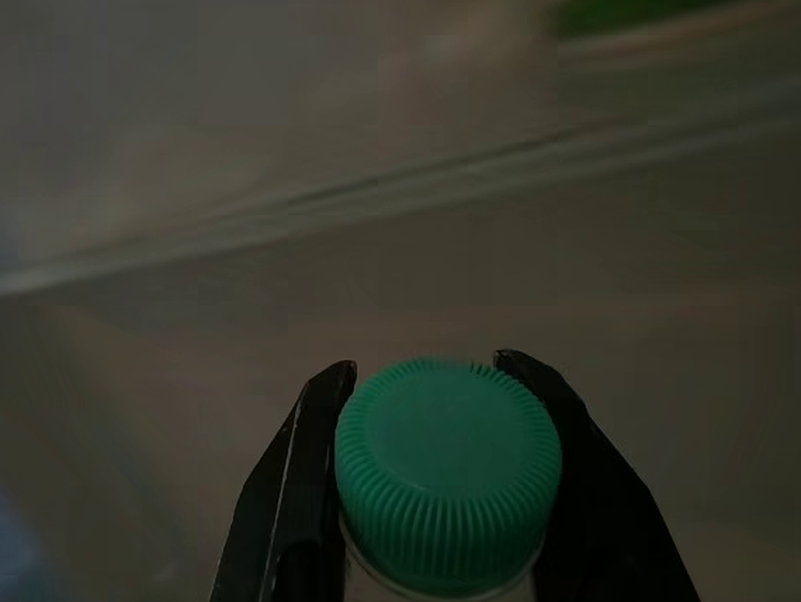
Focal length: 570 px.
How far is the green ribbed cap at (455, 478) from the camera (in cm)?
6.9
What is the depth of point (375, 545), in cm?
6.7
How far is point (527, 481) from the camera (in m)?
0.067
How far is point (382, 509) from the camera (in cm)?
6.5
